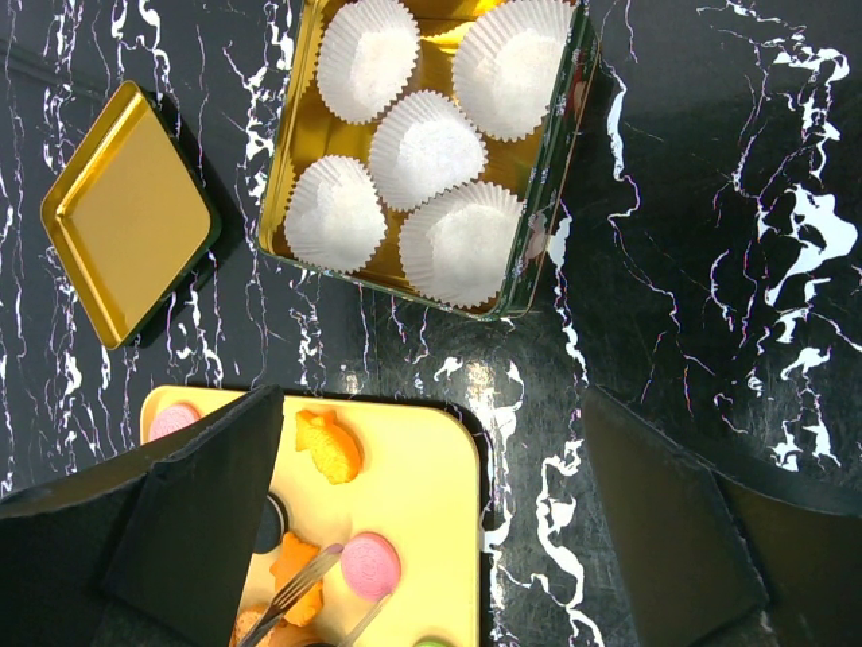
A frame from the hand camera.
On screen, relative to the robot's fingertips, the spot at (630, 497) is lower.
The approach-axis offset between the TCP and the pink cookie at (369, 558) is 3.0 cm.
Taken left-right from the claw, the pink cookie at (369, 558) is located 4.3 cm left.
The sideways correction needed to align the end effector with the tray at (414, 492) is 1.3 cm left.
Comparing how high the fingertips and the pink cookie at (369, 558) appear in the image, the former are higher.
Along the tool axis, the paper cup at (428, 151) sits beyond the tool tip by 19.1 cm.
